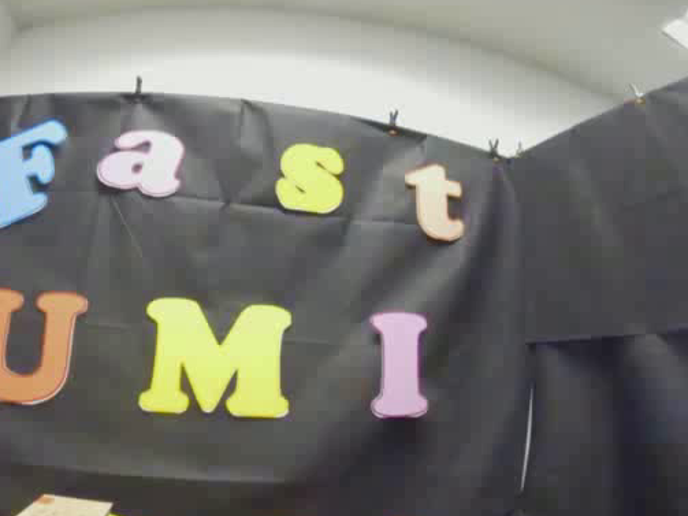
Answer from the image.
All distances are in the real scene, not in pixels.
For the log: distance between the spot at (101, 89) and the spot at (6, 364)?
106 centimeters
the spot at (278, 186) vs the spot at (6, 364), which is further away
The spot at (278, 186)
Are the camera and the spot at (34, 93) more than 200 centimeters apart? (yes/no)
No
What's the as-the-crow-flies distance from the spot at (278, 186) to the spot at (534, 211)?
82 centimeters
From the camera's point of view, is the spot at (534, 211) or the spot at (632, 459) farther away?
The spot at (534, 211)
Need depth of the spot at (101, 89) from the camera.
127 centimeters
